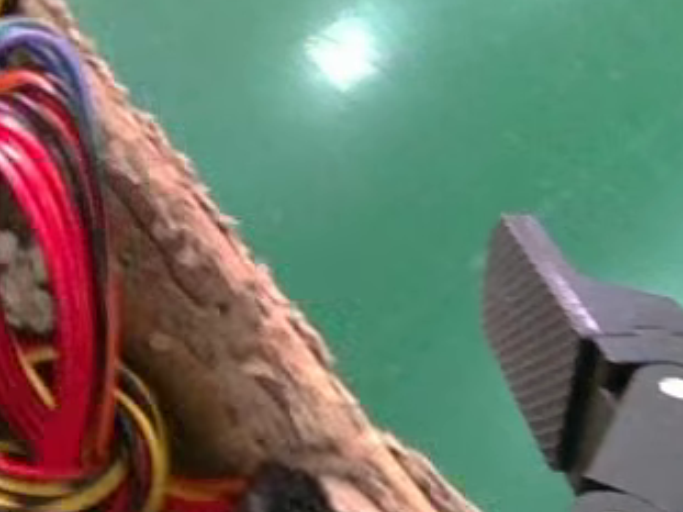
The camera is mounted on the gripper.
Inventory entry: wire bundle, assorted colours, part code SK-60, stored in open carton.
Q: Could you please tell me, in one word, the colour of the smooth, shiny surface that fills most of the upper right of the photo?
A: Green
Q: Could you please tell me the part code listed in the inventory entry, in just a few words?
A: Part code SK-60
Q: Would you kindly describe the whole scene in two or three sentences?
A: A rough, worn brown edge, like that of a cardboard box, runs diagonally across the photo, with bundled red, black, yellow and blue wires to its left. To its right is a smooth green surface with a bright reflection near the top. A dark grey gripper finger with a ridged pad comes in from the right edge.
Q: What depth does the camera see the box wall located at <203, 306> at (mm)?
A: Approx. 176 millimetres.
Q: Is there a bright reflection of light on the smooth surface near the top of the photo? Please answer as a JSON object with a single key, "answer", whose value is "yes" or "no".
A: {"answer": "yes"}
